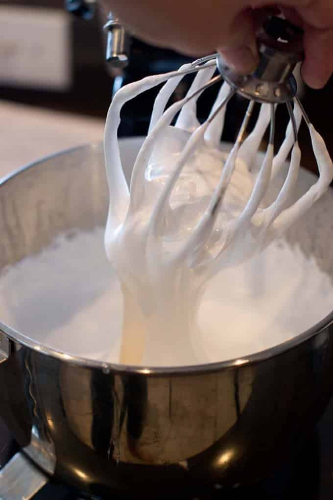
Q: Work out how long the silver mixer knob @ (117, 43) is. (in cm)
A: about 4.2 centimeters
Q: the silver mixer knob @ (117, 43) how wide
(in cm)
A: about 1.7 centimeters
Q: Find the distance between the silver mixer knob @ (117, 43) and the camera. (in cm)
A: about 67.2 centimeters
